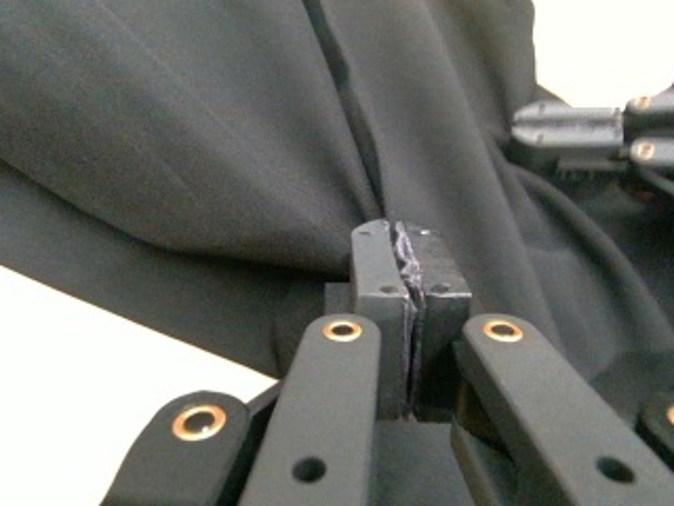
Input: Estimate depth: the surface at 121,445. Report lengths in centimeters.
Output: 13.0 cm
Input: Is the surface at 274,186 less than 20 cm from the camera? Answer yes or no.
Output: yes
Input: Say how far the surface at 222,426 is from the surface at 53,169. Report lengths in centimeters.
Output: 11.4 cm
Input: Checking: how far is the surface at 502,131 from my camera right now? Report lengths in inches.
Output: 8.8 in
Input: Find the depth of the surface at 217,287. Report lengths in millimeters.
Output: 153 mm
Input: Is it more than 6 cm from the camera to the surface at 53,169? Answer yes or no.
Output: yes
